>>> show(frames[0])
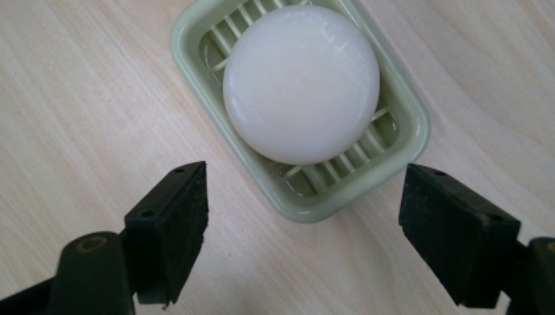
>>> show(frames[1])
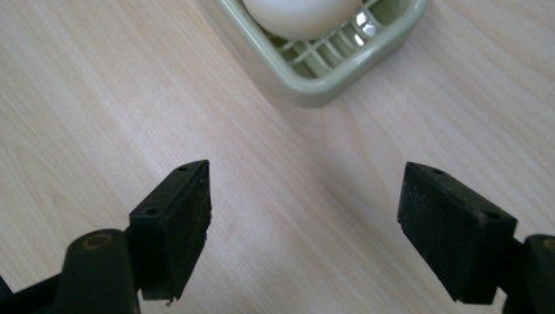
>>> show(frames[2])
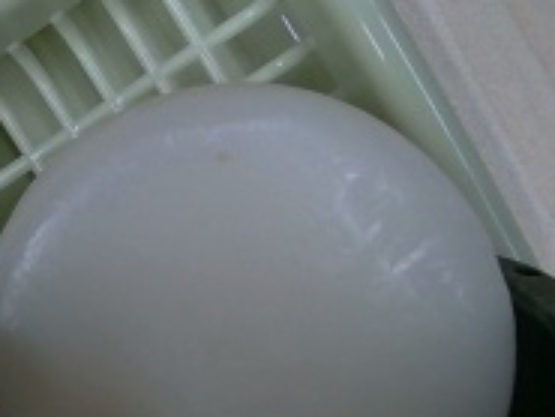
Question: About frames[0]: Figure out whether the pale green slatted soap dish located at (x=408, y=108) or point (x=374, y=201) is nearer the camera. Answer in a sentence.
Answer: The pale green slatted soap dish located at (x=408, y=108) is closer to the camera.

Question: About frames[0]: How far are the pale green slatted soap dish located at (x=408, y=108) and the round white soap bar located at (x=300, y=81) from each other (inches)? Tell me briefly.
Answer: Around 2.1 inches, point to point.

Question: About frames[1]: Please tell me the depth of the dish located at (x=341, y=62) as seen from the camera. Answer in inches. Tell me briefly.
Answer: Estimated at 6.1 inches.

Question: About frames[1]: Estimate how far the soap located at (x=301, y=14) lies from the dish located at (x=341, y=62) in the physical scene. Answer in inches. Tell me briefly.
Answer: Best guess: 1.5 inches.

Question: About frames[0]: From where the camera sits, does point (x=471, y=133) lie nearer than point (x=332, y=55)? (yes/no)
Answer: No.

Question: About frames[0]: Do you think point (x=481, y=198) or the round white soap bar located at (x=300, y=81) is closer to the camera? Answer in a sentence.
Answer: Point (x=481, y=198) is nearer the lens.

